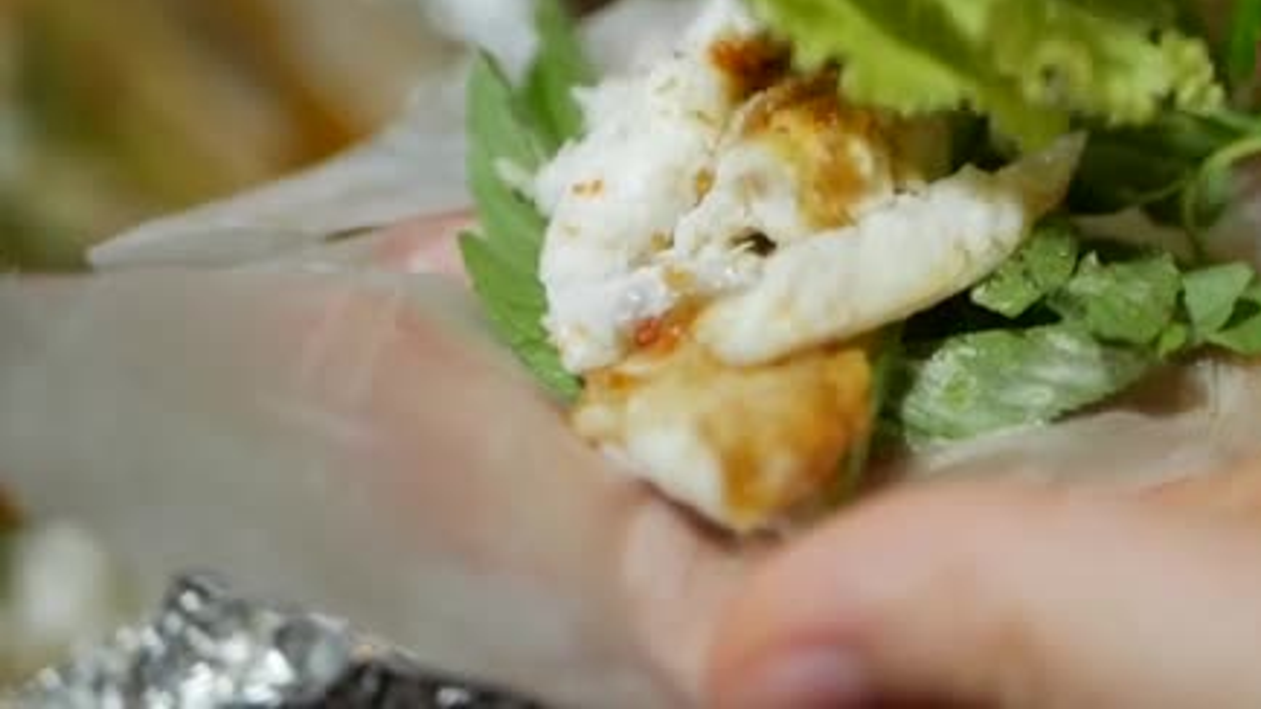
Checking: how far is the grilled white fish meat from my camera right now? (in millimeters)
=> about 299 mm
quick check: pixel x=1233, y=13 or pixel x=992, y=515 closer to cam?
=> pixel x=992, y=515
Estimate the distance that separates pixel x=422, y=187 and the grilled white fish meat at x=751, y=262. (in millimeters)
=> about 76 mm
How far from the camera would you say pixel x=47, y=323 is? (in millimeters)
=> about 285 mm
I'm wondering how far pixel x=47, y=323 is from pixel x=1233, y=13. (in millimeters)
=> about 134 mm
Depth of pixel x=422, y=187 from the viewer? (in millimeters)
=> about 363 mm
